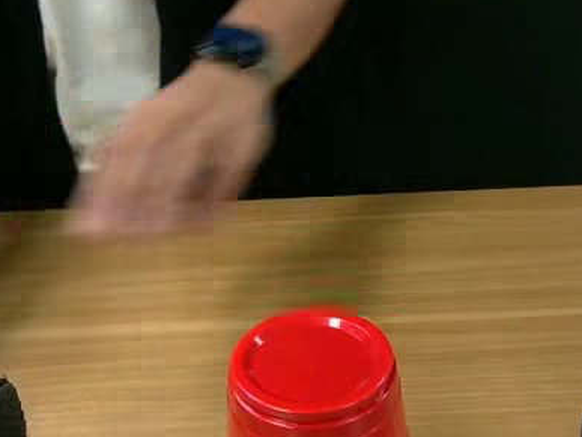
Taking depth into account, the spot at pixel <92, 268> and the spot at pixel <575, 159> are 29.2 inches apart.
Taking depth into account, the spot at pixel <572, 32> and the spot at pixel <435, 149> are 10.1 inches apart.
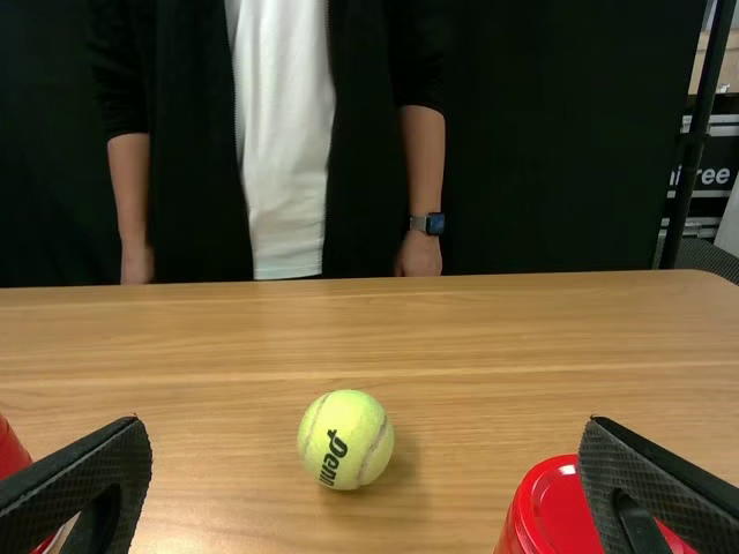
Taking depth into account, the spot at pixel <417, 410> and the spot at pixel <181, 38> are 20.7 inches apart.
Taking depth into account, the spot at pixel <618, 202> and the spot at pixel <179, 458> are 36.2 inches apart.
